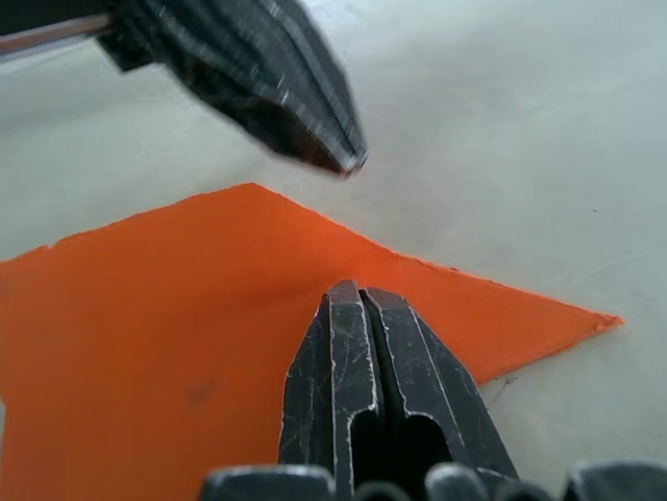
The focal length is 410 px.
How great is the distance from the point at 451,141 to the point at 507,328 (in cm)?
8.0

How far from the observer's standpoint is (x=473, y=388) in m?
0.063

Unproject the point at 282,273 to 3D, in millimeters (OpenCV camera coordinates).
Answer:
(-14, 7, 113)

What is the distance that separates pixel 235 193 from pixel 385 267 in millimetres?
58

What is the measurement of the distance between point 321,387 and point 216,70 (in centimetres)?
6.7

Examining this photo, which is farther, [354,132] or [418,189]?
[418,189]

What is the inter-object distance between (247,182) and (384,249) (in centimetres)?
5.9

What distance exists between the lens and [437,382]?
6.3 cm

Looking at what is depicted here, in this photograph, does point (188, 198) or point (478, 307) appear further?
point (188, 198)

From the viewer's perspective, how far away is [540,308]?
0.100 m

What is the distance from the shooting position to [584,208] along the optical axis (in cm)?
12.6

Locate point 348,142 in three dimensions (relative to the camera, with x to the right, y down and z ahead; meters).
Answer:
(0.003, -0.024, 0.094)

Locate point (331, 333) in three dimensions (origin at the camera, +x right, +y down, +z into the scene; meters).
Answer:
(0.000, 0.015, 0.069)

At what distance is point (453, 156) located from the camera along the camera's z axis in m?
0.146

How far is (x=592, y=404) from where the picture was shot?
0.091m

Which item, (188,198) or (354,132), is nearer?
(354,132)

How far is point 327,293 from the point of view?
8.3 centimetres

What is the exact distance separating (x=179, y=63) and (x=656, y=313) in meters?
0.131

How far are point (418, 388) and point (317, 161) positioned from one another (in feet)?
0.186

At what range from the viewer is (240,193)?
0.138 metres

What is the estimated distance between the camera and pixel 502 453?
5.5cm
